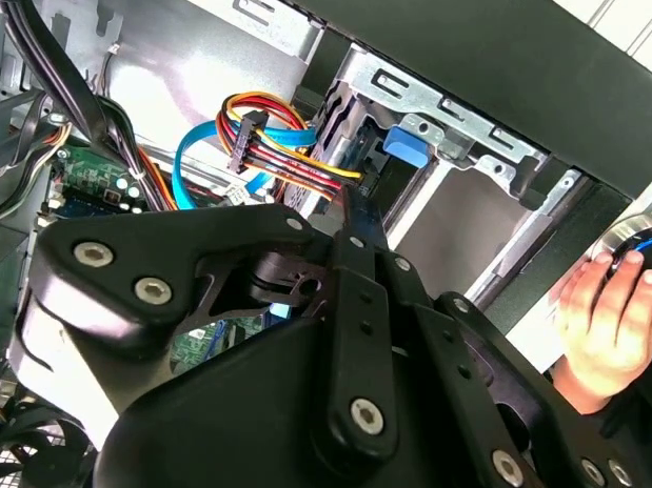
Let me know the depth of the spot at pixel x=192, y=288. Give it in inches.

~3.0 in.

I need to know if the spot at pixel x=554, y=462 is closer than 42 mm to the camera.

No.

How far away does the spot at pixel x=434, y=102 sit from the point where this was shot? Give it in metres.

~0.136 m.

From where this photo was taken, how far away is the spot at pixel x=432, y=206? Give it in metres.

~0.285 m.

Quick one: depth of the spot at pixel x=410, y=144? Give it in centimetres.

~15.1 cm.

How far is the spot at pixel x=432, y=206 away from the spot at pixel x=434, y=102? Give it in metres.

~0.156 m.

